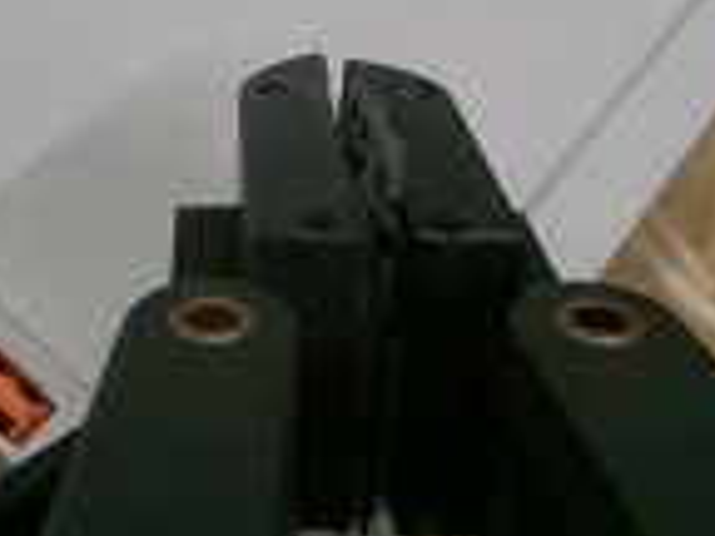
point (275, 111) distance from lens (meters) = 0.091
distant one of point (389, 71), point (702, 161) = point (702, 161)
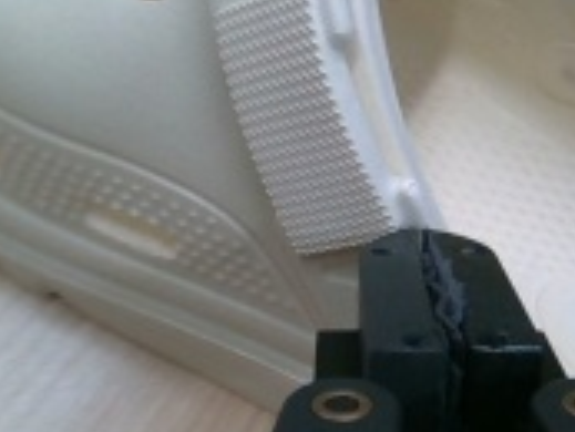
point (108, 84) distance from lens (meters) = 0.138
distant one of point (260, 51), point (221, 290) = point (221, 290)
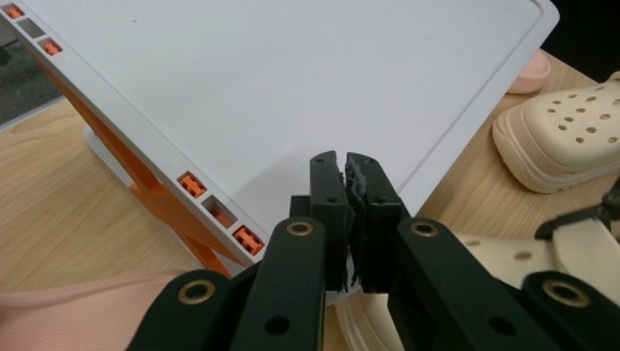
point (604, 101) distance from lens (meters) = 0.322
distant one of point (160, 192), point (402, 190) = point (160, 192)
